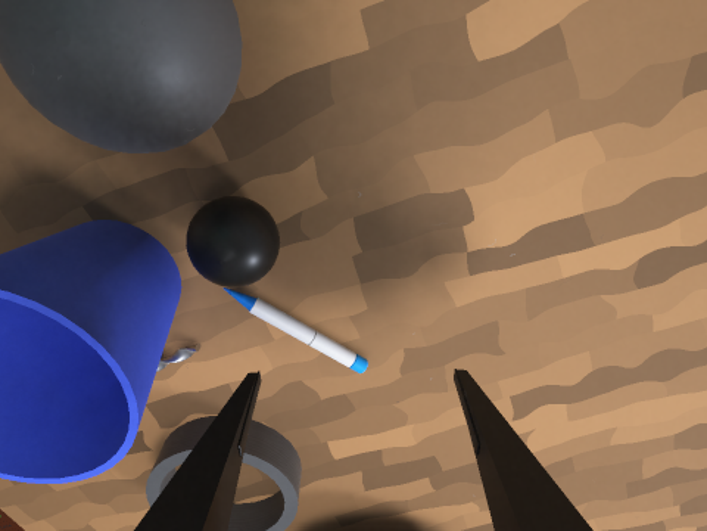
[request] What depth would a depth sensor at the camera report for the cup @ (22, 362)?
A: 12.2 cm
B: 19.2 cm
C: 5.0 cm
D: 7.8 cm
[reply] B
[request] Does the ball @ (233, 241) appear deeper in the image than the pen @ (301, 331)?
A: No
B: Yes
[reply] A
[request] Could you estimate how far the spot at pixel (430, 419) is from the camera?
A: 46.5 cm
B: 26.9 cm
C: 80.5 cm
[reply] B
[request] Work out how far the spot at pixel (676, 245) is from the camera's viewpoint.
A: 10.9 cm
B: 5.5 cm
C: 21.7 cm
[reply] C
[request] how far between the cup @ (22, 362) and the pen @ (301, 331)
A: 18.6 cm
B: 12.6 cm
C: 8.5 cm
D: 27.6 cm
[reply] B
